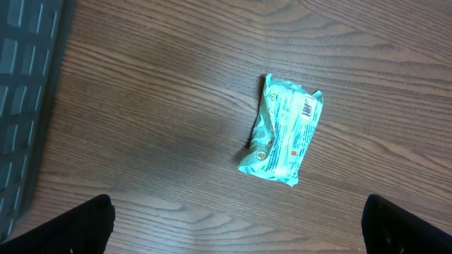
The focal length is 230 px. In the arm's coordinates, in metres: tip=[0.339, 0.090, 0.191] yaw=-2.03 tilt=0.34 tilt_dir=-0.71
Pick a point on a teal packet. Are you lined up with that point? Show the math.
Teal packet: at (291, 106)
Going straight down, the gripper lands at: (212, 134)
Error right in the picture ≈ 0.091 m
Error up in the picture ≈ 0.037 m
Picture right, in the arm's axes = (cos(yaw), sin(yaw)) = (cos(-2.03), sin(-2.03)) = (-0.443, -0.896)
Picture up, in the arm's axes = (-sin(yaw), cos(yaw)) = (0.896, -0.443)
Move = error right × picture right + error up × picture up = 0.091 × (-0.443, -0.896) + 0.037 × (0.896, -0.443) = (-0.007, -0.098) m
Goal = tip + move = (0.339, 0.090) + (-0.007, -0.098) = (0.332, -0.008) m
Length of the move = √((-0.007)² + (-0.098)²) = 0.098 m
Lined up (within 0.02 m)? 0.098 ≥ 0.02, so no
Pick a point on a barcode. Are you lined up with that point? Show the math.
Barcode: at (309, 99)
Going straight down, the gripper lands at: (212, 134)
Error right in the picture ≈ 0.115 m
Error up in the picture ≈ 0.046 m
Picture right, in the arm's axes = (cos(yaw), sin(yaw)) = (cos(-2.03), sin(-2.03)) = (-0.443, -0.896)
Picture up, in the arm's axes = (-sin(yaw), cos(yaw)) = (0.896, -0.443)
Move = error right × picture right + error up × picture up = 0.115 × (-0.443, -0.896) + 0.046 × (0.896, -0.443) = (-0.010, -0.123) m
Goal = tip + move = (0.339, 0.090) + (-0.010, -0.123) = (0.329, -0.033) m
Length of the move = √((-0.010)² + (-0.123)²) = 0.123 m
Lined up (within 0.02 m)? 0.123 ≥ 0.02, so no
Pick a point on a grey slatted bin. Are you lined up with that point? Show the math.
Grey slatted bin: at (35, 20)
Going straight down, the gripper lands at: (212, 134)
Error right in the picture ≈ -0.150 m
Error up in the picture ≈ 0.110 m
Picture right, in the arm's axes = (cos(yaw), sin(yaw)) = (cos(-2.03), sin(-2.03)) = (-0.443, -0.896)
Picture up, in the arm's axes = (-sin(yaw), cos(yaw)) = (0.896, -0.443)
Move = error right × picture right + error up × picture up = -0.150 × (-0.443, -0.896) + 0.110 × (0.896, -0.443) = (0.165, 0.086) m
Goal = tip + move = (0.339, 0.090) + (0.165, 0.086) = (0.504, 0.176) m
Length of the move = √(0.165² + 0.086²) = 0.186 m
Lined up (within 0.02 m)? 0.186 ≥ 0.02, so no
